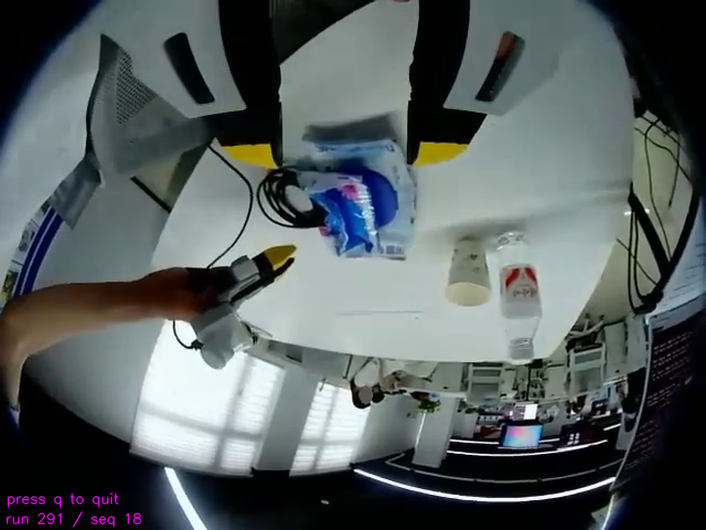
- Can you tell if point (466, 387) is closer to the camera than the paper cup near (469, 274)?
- No.
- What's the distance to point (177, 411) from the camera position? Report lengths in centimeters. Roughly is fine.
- Around 169 centimeters.
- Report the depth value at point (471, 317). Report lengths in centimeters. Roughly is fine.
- Around 53 centimeters.
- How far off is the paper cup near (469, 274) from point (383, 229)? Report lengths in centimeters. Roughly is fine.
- Around 14 centimeters.
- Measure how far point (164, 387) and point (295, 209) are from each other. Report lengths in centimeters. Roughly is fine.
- Around 263 centimeters.
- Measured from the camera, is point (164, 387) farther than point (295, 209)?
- Yes.
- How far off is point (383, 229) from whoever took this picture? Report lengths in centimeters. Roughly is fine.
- Around 33 centimeters.
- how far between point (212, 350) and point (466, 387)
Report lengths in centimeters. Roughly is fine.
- Around 328 centimeters.
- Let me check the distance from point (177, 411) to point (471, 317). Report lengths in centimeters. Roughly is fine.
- Around 287 centimeters.
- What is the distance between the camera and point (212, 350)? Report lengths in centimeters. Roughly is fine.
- Around 24 centimeters.
